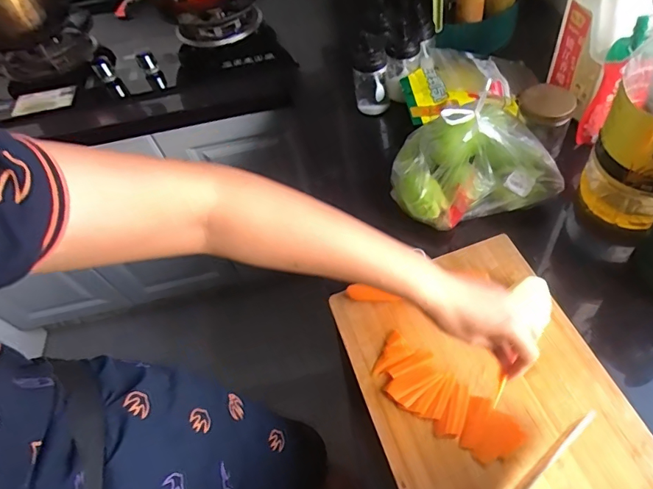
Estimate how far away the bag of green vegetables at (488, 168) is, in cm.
64.9
